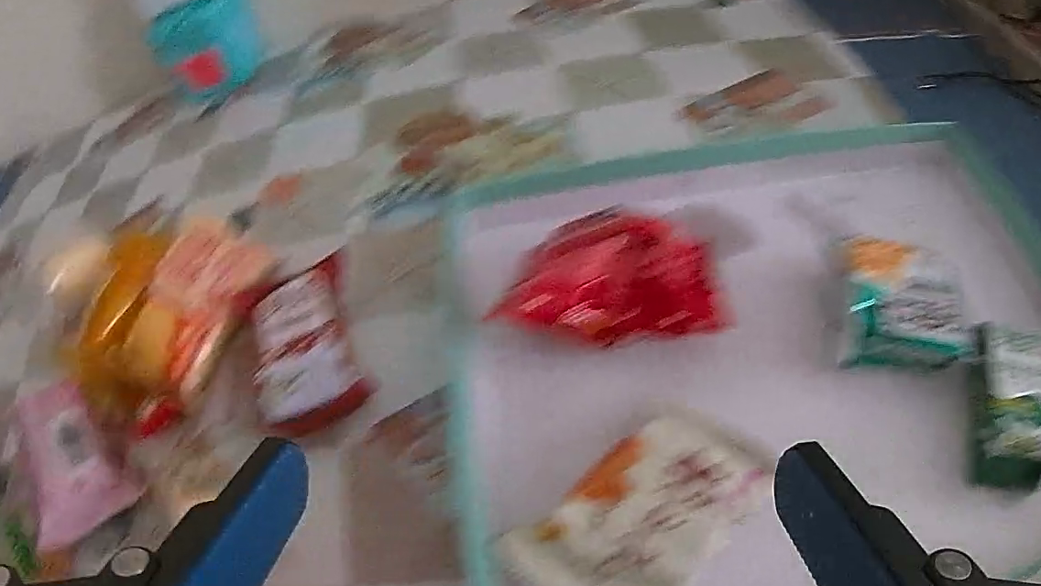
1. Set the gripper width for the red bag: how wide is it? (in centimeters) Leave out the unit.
5
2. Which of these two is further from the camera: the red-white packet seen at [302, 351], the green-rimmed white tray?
green-rimmed white tray
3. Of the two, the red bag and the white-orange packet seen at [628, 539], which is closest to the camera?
white-orange packet
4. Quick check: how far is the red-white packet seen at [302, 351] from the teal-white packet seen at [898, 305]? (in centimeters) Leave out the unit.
25
